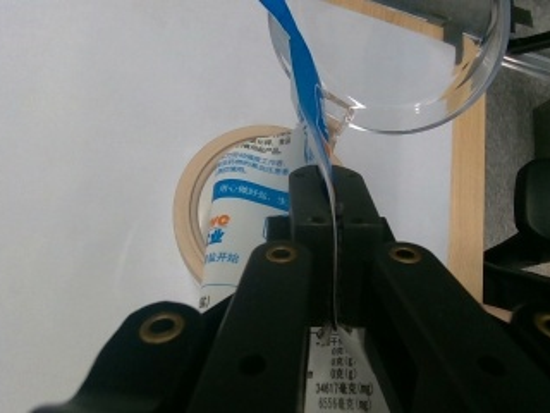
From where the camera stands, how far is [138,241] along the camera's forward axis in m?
0.233

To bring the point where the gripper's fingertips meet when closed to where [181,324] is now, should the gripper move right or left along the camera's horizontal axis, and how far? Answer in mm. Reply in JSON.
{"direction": "left", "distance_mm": 27}

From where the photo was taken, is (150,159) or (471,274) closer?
(150,159)

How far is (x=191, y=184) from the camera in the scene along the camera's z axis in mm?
153

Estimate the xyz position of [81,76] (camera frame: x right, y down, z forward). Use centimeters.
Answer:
(-12.9, -8.7, 25.6)

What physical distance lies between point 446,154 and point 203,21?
8.55 inches

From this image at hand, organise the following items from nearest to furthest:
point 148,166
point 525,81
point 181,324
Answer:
point 181,324
point 148,166
point 525,81

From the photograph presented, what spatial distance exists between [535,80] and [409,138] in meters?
1.329

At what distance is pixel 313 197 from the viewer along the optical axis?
0.100 metres

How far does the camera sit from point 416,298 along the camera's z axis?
0.210 ft

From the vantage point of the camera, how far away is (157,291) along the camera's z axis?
227 mm

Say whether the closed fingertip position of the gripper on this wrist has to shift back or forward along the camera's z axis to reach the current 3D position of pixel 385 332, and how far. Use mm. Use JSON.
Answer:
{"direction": "back", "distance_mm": 33}

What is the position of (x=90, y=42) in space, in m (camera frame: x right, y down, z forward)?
(-0.127, -0.114, 0.265)

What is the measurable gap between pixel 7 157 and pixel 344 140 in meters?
0.220

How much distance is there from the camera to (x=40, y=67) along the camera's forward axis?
25.3 centimetres

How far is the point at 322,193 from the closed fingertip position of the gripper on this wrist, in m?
0.006

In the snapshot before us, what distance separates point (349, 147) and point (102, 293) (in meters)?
0.192

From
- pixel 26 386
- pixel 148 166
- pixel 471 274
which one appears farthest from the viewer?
pixel 471 274

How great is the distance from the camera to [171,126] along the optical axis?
0.258 m

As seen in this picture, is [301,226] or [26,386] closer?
[301,226]

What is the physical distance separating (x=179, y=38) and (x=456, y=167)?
0.779 ft

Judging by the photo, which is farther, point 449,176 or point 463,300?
point 449,176

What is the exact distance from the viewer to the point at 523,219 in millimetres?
344

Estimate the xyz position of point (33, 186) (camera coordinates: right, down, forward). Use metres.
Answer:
(-0.145, -0.012, 0.232)

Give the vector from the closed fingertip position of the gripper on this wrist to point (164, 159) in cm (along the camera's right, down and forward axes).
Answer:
(-8.4, -2.7, 14.3)

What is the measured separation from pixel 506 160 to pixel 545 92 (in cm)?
36.1

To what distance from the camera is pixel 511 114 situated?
1198mm
